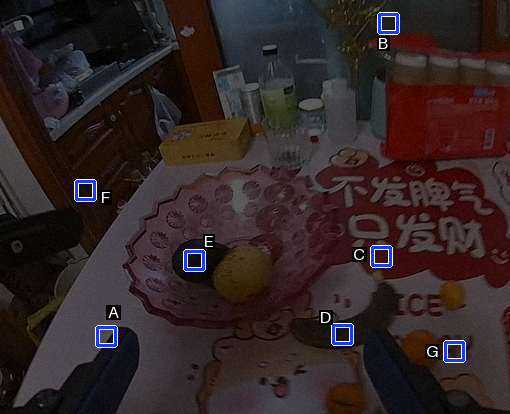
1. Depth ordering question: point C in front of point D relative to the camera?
No.
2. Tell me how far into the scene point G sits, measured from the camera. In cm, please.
28 centimeters.
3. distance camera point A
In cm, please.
38 centimeters.
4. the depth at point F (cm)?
134 centimeters.
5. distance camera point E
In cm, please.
39 centimeters.
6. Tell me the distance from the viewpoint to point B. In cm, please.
57 centimeters.
